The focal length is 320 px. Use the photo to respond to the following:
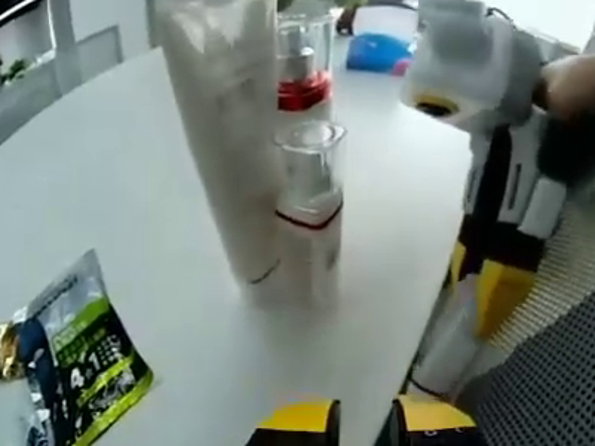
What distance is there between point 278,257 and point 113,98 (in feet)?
2.136

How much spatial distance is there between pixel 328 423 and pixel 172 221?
234 millimetres

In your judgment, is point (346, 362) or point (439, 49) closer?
point (439, 49)

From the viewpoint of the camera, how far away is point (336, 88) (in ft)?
1.577

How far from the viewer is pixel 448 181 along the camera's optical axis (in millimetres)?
297

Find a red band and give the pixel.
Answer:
(303, 95)

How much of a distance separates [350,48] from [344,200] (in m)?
0.431

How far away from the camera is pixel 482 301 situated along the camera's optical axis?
0.490ft

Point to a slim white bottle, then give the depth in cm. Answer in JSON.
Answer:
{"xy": [447, 341], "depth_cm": 16.8}

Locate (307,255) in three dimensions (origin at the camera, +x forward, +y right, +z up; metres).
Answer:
(0.162, 0.005, -0.017)

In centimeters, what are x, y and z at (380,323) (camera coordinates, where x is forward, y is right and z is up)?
(19.2, 5.3, -6.5)

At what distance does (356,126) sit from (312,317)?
0.870 ft

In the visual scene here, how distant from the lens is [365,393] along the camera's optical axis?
160 mm

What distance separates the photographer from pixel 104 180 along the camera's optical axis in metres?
0.338

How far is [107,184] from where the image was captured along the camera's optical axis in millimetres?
331

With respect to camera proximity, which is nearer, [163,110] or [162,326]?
[162,326]

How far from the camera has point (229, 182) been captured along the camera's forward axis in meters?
0.133

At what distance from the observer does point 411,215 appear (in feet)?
0.860

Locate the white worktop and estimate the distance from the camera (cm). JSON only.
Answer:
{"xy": [116, 184], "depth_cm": 32.7}

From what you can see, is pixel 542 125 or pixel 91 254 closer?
pixel 542 125
